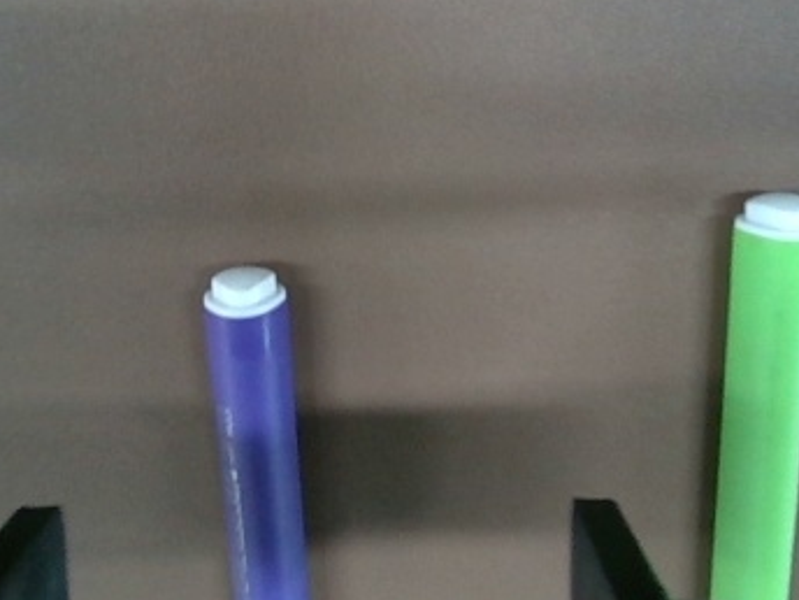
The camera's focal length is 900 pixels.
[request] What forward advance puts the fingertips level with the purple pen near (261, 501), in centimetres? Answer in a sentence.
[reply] Measured along the approach axis, the fingertips are short of the purple pen near (261, 501) by 1.2 cm.
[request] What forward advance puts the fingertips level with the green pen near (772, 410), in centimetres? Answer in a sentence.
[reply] Measured along the approach axis, the fingertips are short of the green pen near (772, 410) by 1.2 cm.
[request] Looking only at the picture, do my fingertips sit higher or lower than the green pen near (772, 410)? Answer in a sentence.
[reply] In the picture, the fingertips appear lower than the green pen near (772, 410).
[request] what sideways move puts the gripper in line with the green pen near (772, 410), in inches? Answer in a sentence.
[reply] The left/right gap between the gripper fingers and the green pen near (772, 410) measures 3.4 in right.
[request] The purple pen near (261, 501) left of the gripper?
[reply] Yep
